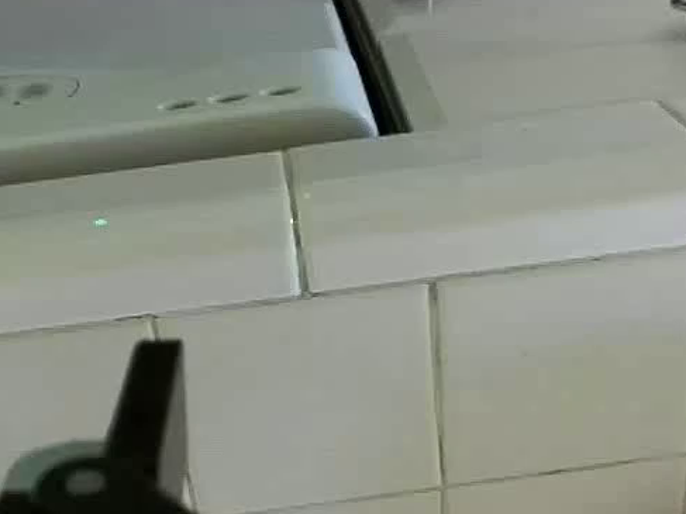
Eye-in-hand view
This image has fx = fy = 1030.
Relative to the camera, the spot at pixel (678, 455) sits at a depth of 47 cm.
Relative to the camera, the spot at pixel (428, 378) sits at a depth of 43 cm.
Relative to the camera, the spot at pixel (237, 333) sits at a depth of 41 cm.
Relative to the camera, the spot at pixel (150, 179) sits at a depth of 40 cm.
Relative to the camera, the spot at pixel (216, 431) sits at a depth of 43 cm.
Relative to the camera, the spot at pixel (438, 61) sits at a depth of 52 cm.
